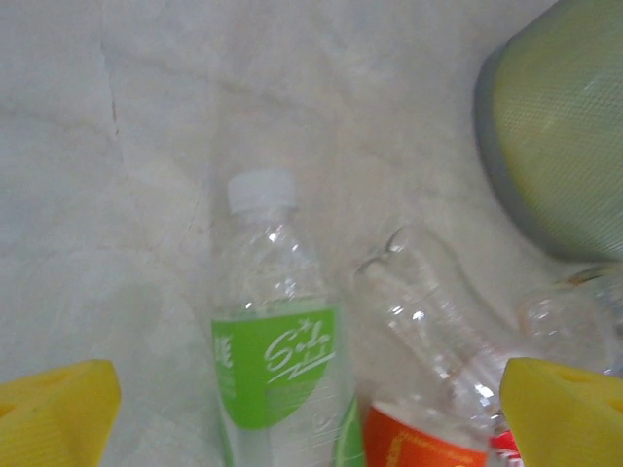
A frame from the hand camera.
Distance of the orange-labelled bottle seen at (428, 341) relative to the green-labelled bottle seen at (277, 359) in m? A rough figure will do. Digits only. 0.14
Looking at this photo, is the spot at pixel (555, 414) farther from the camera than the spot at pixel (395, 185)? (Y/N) N
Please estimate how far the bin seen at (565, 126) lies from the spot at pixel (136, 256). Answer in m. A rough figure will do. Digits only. 0.25
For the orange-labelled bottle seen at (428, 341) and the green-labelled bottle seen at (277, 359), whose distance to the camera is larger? orange-labelled bottle
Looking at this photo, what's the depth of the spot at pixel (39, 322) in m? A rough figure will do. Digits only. 0.16
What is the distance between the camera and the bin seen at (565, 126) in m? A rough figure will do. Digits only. 0.22
